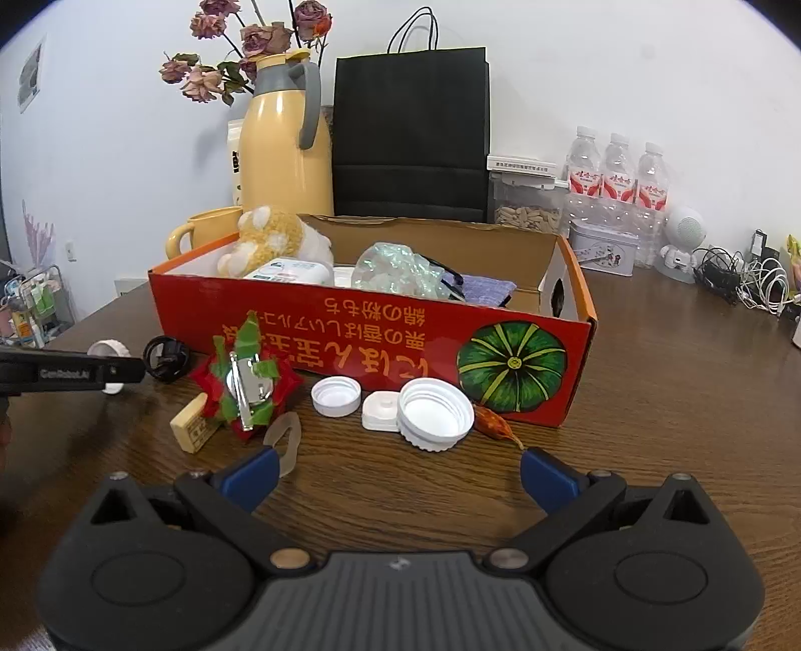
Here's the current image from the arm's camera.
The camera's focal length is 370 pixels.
**Reading the scene right to left like a line of text, which comes first, the pale rectangular block seen at (190, 431) or the round white cap seen at (336, 396)?**
the round white cap

**If the camera pans left, will the red-and-green foil ornament drift toward the middle of the frame?**
yes

**Which direction, left or right, should a viewer glance to move from the red-and-green foil ornament over to the small square white cap seen at (381, 411) in this picture?**
right

